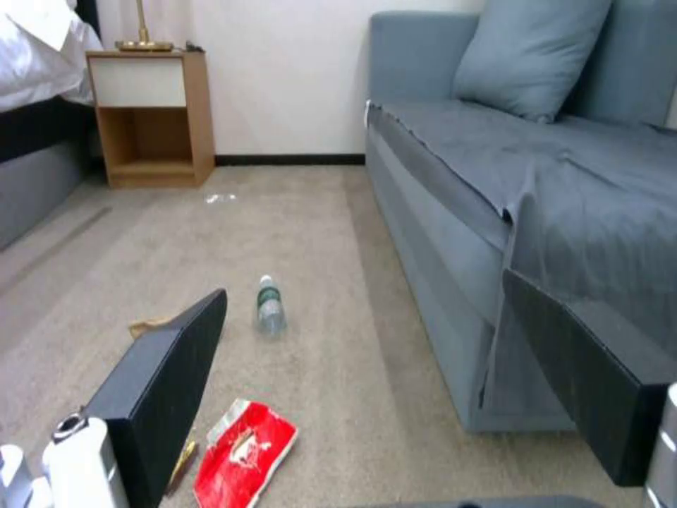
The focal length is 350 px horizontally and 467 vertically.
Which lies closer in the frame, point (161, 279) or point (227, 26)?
point (161, 279)

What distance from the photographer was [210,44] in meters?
1.718

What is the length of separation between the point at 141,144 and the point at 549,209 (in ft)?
6.244

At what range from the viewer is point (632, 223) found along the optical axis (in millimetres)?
435

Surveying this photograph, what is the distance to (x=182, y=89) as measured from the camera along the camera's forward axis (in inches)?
57.51

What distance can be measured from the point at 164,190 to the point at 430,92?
1.281 meters

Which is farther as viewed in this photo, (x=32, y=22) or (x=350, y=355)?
(x=32, y=22)

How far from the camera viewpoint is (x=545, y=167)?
58.9 centimetres

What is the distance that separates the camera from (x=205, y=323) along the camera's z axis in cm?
10.3

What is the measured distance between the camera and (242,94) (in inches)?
70.76

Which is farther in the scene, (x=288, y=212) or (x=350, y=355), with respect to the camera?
(x=288, y=212)

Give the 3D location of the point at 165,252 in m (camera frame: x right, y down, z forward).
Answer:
(-0.548, 0.005, 1.096)

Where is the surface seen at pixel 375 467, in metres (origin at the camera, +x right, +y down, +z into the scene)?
(0.057, 0.252, 0.536)

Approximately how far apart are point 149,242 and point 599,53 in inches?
58.89

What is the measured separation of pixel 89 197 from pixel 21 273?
0.560 metres

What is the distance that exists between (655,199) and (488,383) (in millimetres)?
307

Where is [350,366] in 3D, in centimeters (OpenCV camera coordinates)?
(2.4, 17.9, 71.2)

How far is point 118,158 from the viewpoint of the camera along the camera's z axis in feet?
5.230

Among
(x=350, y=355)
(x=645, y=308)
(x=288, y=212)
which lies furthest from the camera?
(x=288, y=212)

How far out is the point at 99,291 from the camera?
0.916 meters

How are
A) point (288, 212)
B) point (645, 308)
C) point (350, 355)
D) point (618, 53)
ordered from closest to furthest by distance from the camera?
point (645, 308) < point (350, 355) < point (618, 53) < point (288, 212)

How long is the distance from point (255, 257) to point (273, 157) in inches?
36.20

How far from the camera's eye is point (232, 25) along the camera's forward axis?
1.701 metres
